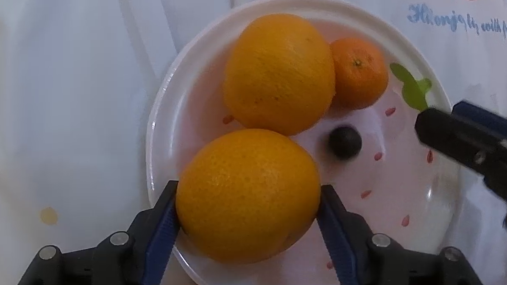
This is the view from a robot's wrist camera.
Query: Would the white plate seen at (163,121) be on the right or left hand side of a person facing the camera head-on?
(A) right
(B) left
Result: (A)
Query: After a quarter turn to the left, which edge would the small mandarin seen at (360,73) be closer to, the top or bottom?
(A) bottom
(B) top
Result: (B)
